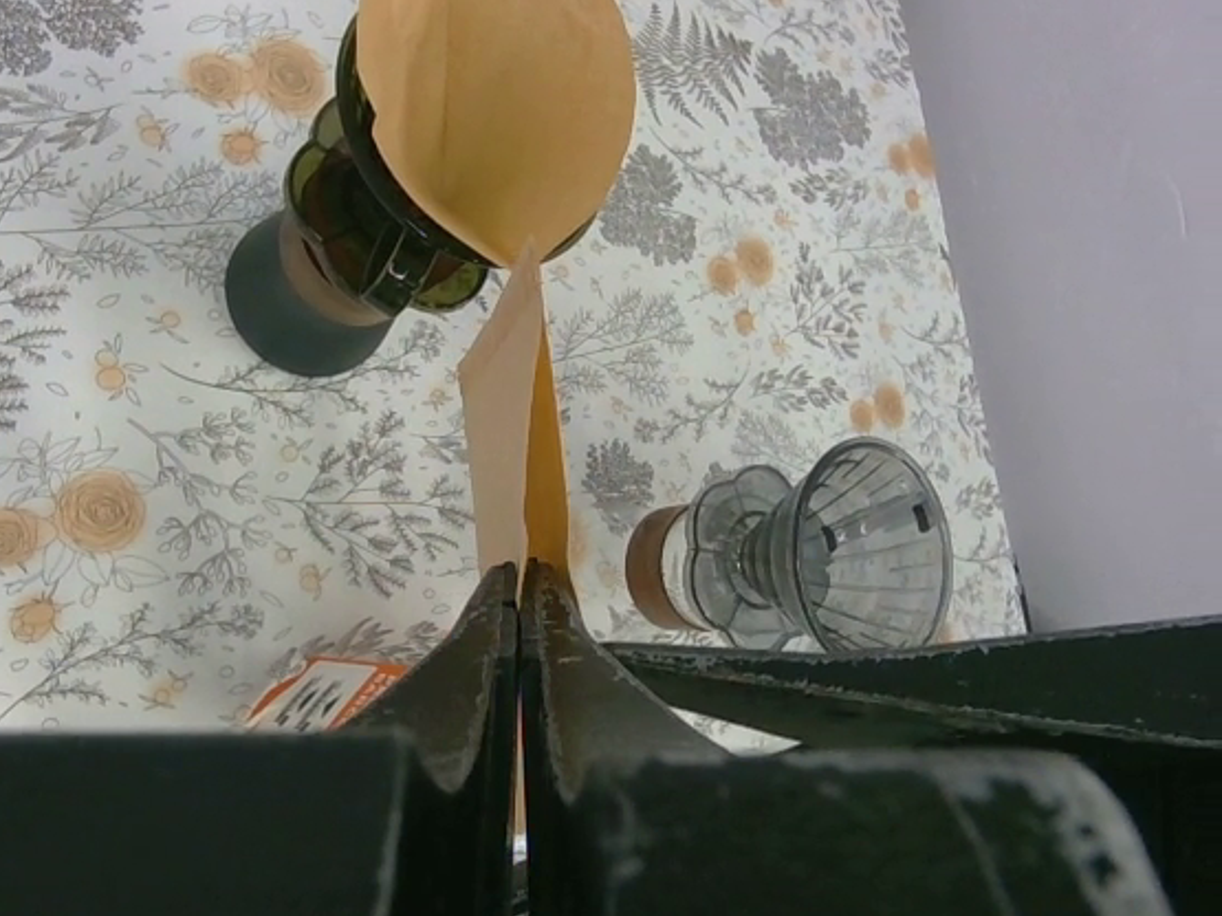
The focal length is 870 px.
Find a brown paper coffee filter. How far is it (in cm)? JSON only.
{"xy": [496, 64], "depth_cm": 30.9}
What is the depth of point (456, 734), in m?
0.079
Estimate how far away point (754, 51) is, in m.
0.704
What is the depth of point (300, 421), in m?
0.466
